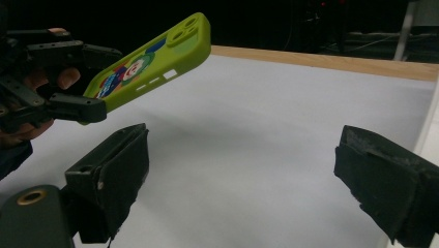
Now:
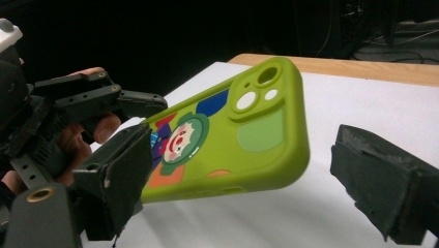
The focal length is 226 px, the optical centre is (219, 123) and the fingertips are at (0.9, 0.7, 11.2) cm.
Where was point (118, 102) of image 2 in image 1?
[82, 53]
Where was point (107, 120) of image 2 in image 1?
[69, 70]
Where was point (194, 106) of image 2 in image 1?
[143, 51]
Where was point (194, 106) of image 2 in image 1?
[143, 51]
